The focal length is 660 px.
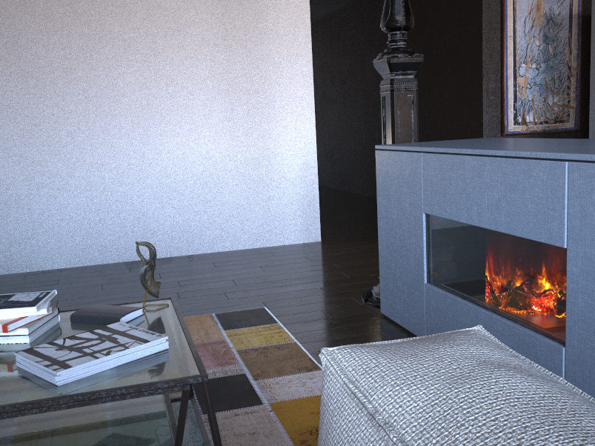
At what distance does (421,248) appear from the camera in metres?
2.76

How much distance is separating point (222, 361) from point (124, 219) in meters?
2.51

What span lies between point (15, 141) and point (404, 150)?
3.05 m

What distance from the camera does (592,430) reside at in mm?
638

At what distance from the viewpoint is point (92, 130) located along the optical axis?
4.78 metres

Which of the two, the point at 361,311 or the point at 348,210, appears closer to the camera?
the point at 361,311

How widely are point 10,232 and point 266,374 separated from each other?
296cm

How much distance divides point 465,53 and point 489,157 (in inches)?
155

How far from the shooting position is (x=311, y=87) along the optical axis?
5195 mm

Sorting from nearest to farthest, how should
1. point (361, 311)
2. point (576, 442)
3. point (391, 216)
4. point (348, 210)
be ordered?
point (576, 442) < point (391, 216) < point (361, 311) < point (348, 210)

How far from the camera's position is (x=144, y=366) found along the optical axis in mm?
1574

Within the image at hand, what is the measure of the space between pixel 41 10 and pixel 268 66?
5.42 feet

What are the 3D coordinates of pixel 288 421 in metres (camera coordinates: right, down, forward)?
(-0.03, 0.65, 2.12)

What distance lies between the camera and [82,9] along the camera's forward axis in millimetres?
4658

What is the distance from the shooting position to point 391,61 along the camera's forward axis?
3266mm

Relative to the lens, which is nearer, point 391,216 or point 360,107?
point 391,216

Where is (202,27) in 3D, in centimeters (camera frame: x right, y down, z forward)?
(-70, -146, 490)

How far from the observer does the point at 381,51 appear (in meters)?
7.55

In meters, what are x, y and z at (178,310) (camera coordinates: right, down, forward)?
(-0.37, 0.27, 2.03)

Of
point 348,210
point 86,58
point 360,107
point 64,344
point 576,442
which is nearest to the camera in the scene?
point 576,442

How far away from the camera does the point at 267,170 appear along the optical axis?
17.0ft

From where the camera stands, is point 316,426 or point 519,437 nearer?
point 519,437

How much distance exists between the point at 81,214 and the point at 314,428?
3298mm
